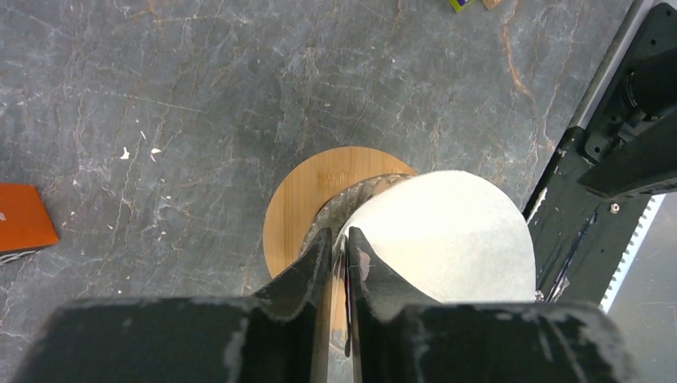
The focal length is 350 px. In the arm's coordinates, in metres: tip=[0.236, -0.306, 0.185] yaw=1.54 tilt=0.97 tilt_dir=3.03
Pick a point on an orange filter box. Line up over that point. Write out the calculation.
Orange filter box: pixel (26, 229)
Where the gripper would land: (318, 228)
Gap right in the image ~ -0.219 m
Gap up in the image ~ 0.001 m
Image right, in the arm's axes = (cos(yaw), sin(yaw)) = (cos(1.54), sin(1.54)) = (0.031, 1.000)
Image up, in the arm's axes = (-sin(yaw), cos(yaw)) = (-1.000, 0.031)
Move = gap right * image right + gap up * image up = -0.219 * (0.031, 1.000) + 0.001 * (-1.000, 0.031) = (-0.008, -0.219) m
New position = tip + move = (0.236, -0.306) + (-0.008, -0.219) = (0.228, -0.525) m
Distance to move = sqrt((-0.008)**2 + (-0.219)**2) = 0.219 m
Lined up to begin with (within 0.02 m)? 0.219 >= 0.02, so no
